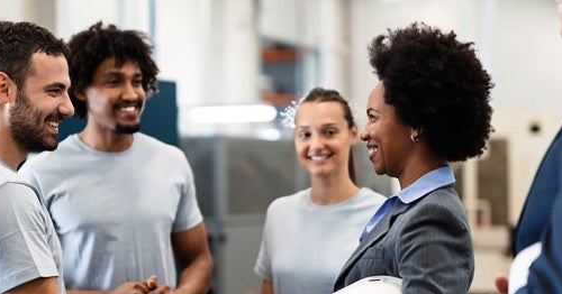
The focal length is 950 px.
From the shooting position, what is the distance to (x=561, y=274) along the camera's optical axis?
1237mm

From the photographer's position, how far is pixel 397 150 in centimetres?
187

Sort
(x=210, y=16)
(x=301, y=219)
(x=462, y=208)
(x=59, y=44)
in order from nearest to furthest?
(x=462, y=208)
(x=59, y=44)
(x=301, y=219)
(x=210, y=16)

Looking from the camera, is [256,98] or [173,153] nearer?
[173,153]

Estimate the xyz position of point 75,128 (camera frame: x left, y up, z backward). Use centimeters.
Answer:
(73, 7, -338)

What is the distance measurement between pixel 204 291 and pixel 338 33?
10340 millimetres

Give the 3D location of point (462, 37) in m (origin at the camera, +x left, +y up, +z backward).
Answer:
(-2.18, 1.32, -11.64)

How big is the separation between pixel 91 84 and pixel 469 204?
22.2ft

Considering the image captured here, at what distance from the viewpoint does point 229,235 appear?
17.6ft

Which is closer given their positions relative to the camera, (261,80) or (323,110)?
(323,110)

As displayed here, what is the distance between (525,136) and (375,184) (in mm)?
3089

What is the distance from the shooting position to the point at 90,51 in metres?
2.80

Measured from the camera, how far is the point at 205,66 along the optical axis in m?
9.48

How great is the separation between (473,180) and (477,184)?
0.15 metres

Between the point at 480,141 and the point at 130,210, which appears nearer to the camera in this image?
the point at 480,141

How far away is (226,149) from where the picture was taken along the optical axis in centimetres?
541

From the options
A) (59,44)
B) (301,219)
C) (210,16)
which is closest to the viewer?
(59,44)

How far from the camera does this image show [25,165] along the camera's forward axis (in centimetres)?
279

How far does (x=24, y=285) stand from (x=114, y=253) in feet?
2.42

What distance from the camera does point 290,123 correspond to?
2891 mm

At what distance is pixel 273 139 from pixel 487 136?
3968 mm

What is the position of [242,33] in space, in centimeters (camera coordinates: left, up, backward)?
(43, 127, -1064)

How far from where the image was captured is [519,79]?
1232cm
